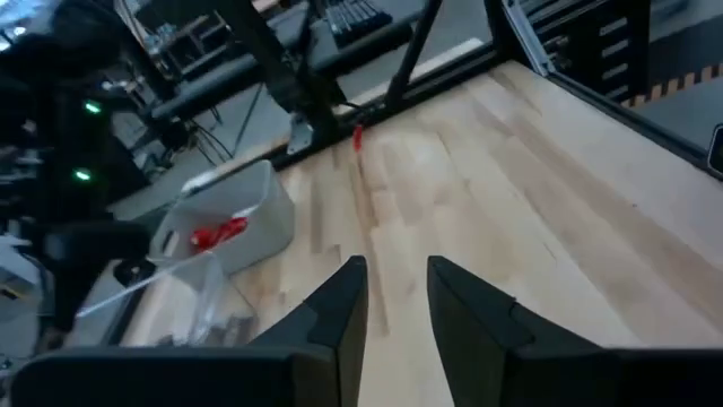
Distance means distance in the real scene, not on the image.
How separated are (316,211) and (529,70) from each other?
16.02 inches

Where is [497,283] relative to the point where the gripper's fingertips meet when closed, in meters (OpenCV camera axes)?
(0.111, 0.050, 0.224)

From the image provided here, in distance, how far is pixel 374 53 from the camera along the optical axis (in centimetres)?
93.6

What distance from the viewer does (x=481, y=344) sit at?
2.68 inches

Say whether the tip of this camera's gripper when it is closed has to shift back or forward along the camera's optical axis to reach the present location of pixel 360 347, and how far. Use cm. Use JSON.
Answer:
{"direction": "back", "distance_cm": 2.2}

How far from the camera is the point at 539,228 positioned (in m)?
0.36

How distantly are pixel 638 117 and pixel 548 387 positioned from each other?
0.47 meters

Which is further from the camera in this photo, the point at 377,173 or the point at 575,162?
the point at 377,173

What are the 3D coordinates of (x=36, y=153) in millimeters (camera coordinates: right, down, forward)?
(-257, -42, 284)

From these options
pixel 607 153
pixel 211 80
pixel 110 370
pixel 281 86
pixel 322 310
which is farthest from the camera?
pixel 211 80

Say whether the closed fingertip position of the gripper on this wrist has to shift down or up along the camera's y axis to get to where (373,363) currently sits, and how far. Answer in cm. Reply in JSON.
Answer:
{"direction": "down", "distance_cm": 12.2}

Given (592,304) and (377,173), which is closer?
(592,304)

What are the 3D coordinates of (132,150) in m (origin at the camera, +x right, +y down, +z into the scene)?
(-2.663, -0.643, 4.169)

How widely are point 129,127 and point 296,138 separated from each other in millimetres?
4509

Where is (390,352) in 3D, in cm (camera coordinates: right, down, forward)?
(2.3, 13.1, 33.0)

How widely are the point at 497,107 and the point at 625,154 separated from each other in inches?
8.12

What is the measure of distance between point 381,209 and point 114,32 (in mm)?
336

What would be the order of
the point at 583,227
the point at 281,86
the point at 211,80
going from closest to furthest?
the point at 583,227, the point at 281,86, the point at 211,80

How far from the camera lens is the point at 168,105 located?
1000 millimetres

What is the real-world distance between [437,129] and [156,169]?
420.1 cm

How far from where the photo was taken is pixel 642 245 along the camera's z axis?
11.80 inches

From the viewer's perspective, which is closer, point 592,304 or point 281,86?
point 592,304

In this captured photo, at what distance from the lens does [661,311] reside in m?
0.26

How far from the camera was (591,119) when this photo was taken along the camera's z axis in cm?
43.7

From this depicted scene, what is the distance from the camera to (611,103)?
1.446 ft

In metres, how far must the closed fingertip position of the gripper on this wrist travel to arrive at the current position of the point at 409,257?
0.30

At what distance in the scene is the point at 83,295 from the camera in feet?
1.00
